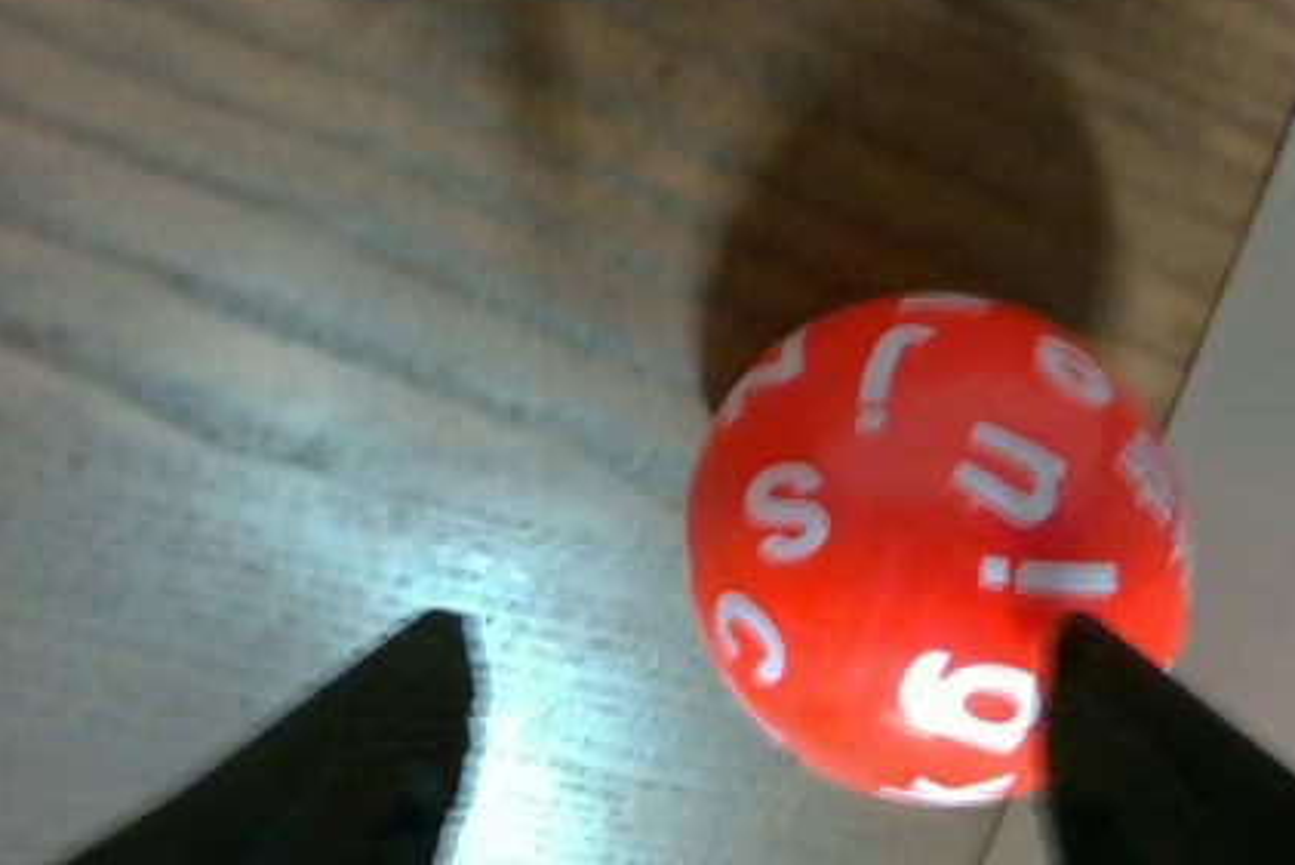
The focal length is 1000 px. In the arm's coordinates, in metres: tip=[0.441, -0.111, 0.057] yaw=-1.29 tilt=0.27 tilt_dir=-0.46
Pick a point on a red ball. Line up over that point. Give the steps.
Red ball: pixel (939, 500)
Spot straight below the gripper: (698, 565)
Offset right in the picture ≈ 0.024 m
Offset up in the picture ≈ 0.013 m
Picture right, in the arm's axes = (cos(yaw), sin(yaw)) = (cos(-1.29), sin(-1.29)) = (0.277, -0.961)
Picture up, in the arm's axes = (-sin(yaw), cos(yaw)) = (0.961, 0.277)
Move = offset right * picture right + offset up * picture up = 0.024 * (0.277, -0.961) + 0.013 * (0.961, 0.277) = (0.019, -0.019) m
Target = tip + move = (0.441, -0.111) + (0.019, -0.019) = (0.460, -0.130) m
Distance to move = sqrt(0.019^2 + (-0.019)^2) = 0.027 m
Lined up before moving (within 0.02 m)? 0.027 >= 0.02, so no
